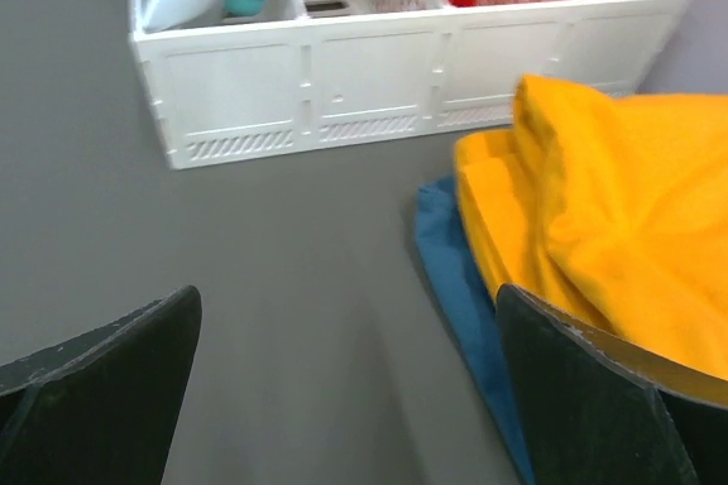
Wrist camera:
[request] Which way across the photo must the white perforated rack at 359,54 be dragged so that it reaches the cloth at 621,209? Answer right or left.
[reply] Right
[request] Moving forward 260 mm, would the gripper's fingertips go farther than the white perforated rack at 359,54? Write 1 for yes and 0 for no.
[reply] 1
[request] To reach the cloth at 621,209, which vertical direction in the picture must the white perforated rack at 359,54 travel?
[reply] Down
